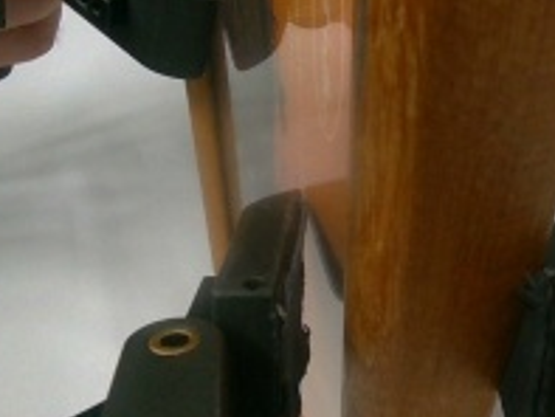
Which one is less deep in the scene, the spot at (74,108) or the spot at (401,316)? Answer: I'd say the spot at (401,316).
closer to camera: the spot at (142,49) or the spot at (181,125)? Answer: The spot at (142,49), I think.
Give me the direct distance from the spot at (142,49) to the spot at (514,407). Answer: About 11.2cm.
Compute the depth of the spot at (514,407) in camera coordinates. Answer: The depth is 7.8cm.
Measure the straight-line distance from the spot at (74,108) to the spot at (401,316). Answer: 34.3cm or so.
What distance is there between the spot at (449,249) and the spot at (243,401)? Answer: Around 3.1cm.
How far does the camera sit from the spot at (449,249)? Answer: Somewhere near 6.6cm.
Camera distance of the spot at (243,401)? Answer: Around 7.4cm.
